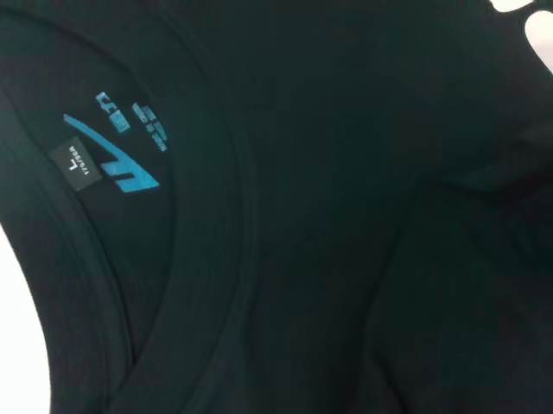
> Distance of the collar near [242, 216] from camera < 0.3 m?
yes
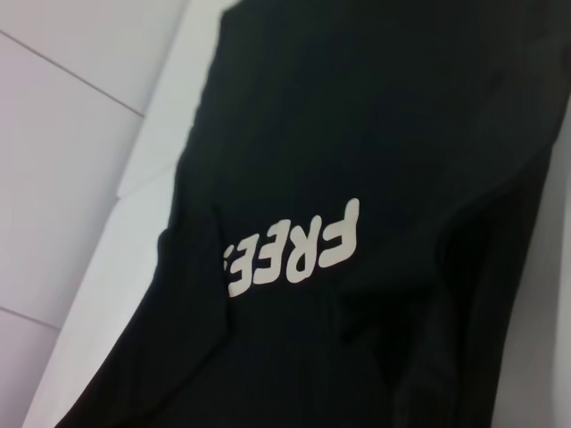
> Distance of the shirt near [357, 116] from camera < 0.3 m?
no
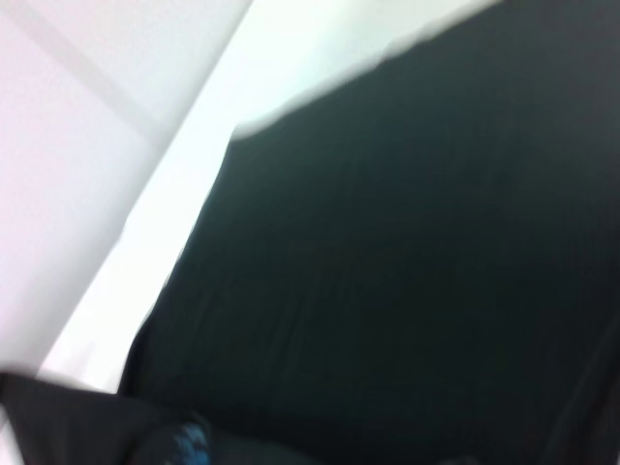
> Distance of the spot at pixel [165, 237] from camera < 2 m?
yes
